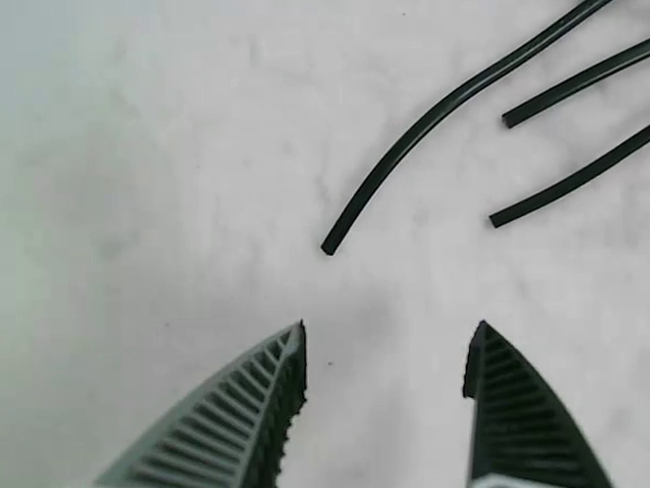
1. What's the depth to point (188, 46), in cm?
15.9 cm
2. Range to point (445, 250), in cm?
14.5 cm
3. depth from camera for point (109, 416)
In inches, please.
6.2 in
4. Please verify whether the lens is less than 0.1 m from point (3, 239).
nope
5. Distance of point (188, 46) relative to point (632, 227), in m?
0.141 m
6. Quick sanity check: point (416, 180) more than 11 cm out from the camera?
yep
